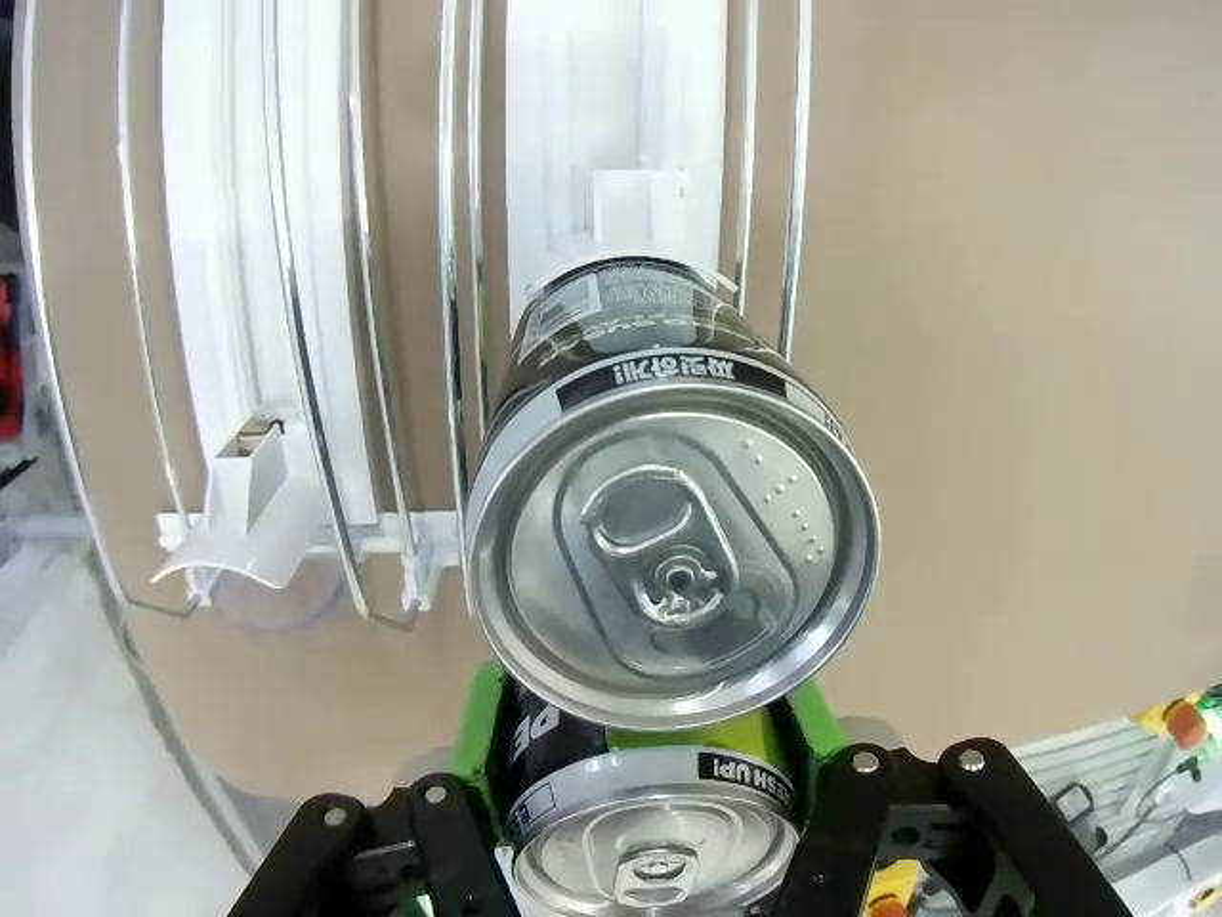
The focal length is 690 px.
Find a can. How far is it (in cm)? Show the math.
Position in the image: (673, 516)
Opposite edges: (485, 448), (876, 560)
Size in the image = √((876 − 485)² + (560 − 448)²) = 407 px
Actual size ≈ 5.4 cm
Distance = focal length × actual size ÷ size in the image = 690 × 5.4 ÷ 407 = 9.2 cm
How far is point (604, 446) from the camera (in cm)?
8.3
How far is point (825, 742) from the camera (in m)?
0.104
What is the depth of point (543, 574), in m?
0.090
